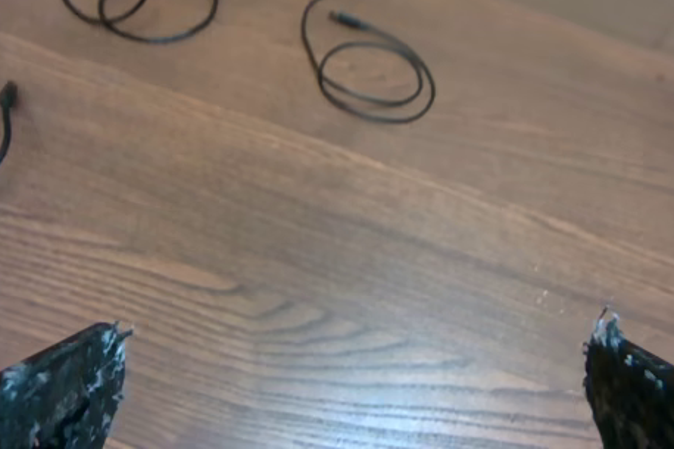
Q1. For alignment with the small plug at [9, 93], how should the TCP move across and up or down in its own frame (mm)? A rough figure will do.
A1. 297 millimeters to the left, 34 millimeters down

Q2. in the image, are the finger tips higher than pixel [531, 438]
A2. yes

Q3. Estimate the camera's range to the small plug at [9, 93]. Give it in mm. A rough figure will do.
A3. about 399 millimeters

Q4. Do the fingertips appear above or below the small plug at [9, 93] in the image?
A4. below

